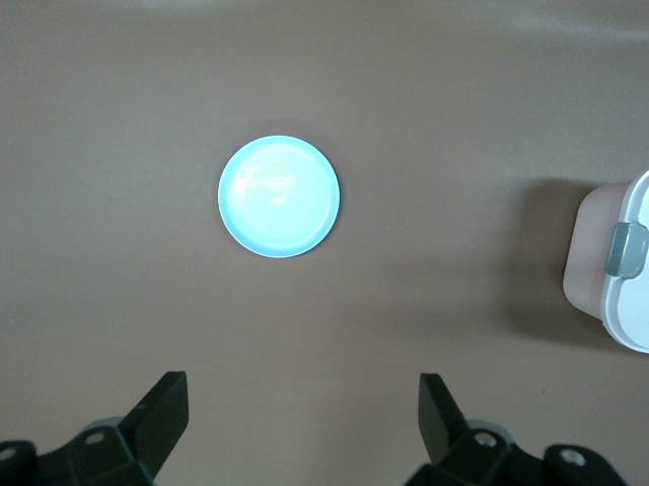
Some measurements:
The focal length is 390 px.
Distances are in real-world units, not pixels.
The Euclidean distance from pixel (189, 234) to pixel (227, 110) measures 20.3 cm.
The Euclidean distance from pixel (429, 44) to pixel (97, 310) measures 67.3 cm.
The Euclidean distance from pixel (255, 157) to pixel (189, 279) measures 22.2 cm.
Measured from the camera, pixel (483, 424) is 64.5 cm away.
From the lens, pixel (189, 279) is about 63.0 cm away.
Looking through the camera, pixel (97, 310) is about 63.7 cm away.
